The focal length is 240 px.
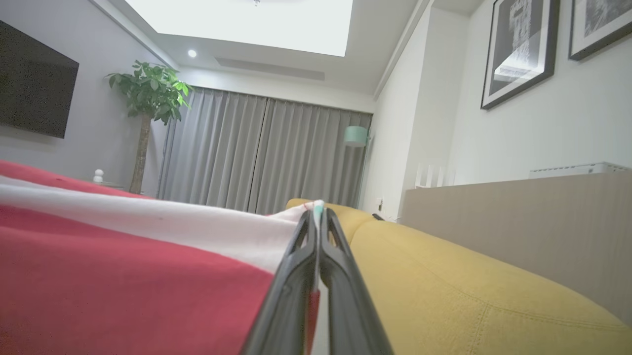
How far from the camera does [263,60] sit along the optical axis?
316.9cm

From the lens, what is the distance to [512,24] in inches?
42.69

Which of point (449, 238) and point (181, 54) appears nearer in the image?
point (449, 238)

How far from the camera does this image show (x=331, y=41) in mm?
2458

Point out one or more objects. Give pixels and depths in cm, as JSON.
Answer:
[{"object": "plant", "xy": [143, 88], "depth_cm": 262.9}]

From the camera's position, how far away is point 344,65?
9.555ft

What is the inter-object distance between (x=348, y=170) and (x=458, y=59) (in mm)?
2083

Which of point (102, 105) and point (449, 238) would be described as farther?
point (102, 105)

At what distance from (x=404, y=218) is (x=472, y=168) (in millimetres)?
459

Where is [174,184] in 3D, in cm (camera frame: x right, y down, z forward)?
(-209.2, -18.9, 357.5)

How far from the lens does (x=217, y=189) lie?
356.1 centimetres

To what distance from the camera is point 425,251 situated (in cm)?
57.8

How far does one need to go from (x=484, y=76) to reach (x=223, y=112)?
10.800 feet

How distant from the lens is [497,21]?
1207mm

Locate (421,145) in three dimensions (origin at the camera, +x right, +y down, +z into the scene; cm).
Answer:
(68.5, -33.7, 157.6)

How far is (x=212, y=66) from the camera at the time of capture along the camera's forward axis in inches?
136.71

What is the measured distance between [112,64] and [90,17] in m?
0.457

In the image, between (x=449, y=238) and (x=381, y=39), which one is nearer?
(x=449, y=238)
